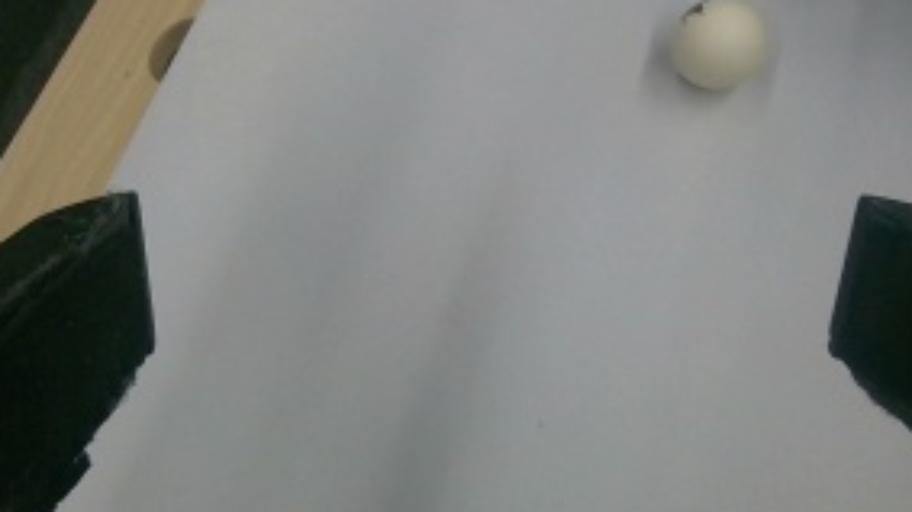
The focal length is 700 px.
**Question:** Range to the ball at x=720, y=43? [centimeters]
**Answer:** 29.8 cm

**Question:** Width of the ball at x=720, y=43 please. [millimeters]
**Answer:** 43 mm

